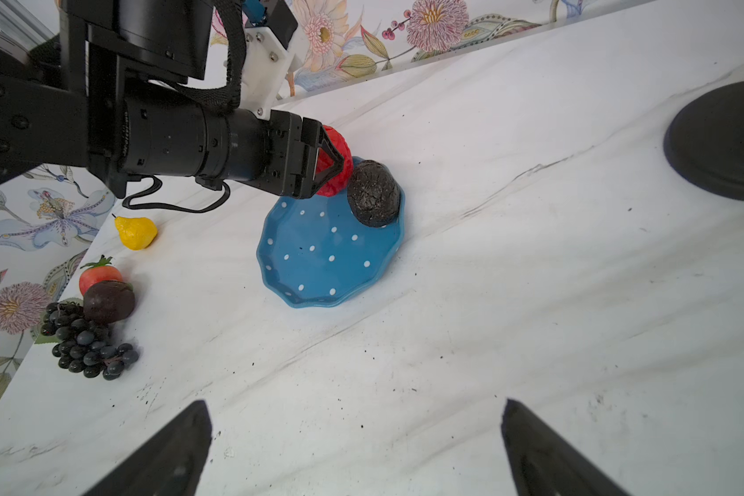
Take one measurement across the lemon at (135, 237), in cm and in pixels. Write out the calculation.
Actual span ≈ 5.2 cm
Opposite edges: (135, 250), (136, 218)
Span in pixels = √((136 − 135)² + (250 − 218)²) = 32 px
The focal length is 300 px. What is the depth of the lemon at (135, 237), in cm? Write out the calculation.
Depth = focal length × actual span / span in pixels = 300 × 5.2 / 32 = 48.8 cm
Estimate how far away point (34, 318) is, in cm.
58.0
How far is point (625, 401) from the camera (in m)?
0.211
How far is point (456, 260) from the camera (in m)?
0.304
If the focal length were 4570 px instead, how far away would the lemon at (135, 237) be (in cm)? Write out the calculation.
Depth = focal length × actual span / span in pixels = 4570 × 5.2 / 32 = 742.6 cm
